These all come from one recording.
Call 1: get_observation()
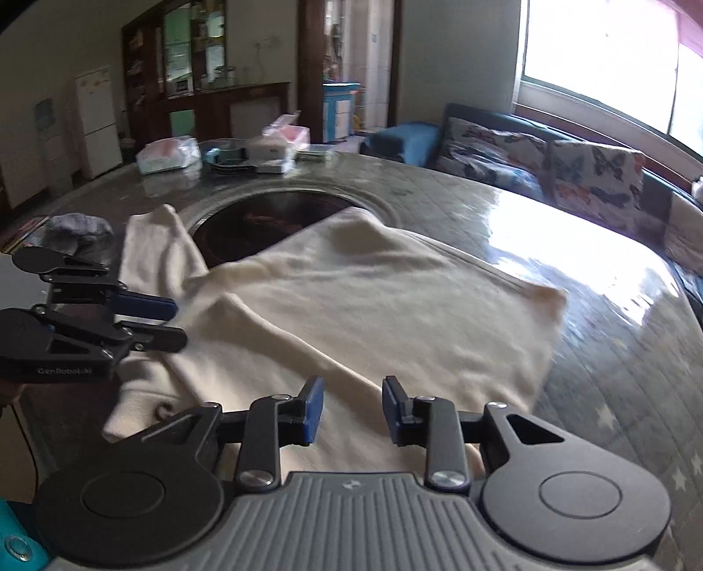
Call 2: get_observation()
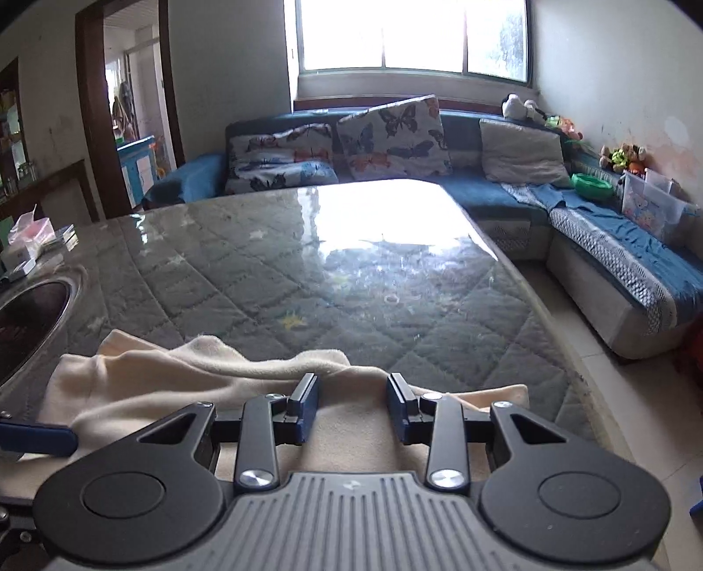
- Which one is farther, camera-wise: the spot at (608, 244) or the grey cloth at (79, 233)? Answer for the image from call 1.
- the spot at (608, 244)
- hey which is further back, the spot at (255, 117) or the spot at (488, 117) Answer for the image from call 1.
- the spot at (255, 117)
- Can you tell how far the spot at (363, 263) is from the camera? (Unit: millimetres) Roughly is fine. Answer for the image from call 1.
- roughly 310 mm
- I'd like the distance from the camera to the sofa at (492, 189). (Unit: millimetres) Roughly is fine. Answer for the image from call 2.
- roughly 1517 mm
